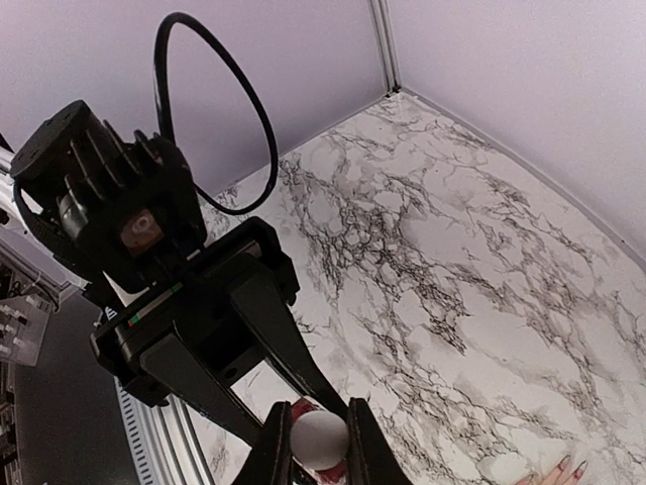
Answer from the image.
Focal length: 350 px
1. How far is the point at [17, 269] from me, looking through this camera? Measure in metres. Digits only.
0.618
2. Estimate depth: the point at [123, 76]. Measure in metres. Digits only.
0.532
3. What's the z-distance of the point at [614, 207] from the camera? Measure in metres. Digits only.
0.422
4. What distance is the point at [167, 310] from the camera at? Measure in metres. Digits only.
0.135
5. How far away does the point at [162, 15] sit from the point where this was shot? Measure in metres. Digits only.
0.498
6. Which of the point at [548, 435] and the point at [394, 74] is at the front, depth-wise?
point at [548, 435]
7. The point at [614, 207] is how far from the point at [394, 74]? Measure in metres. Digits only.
0.611
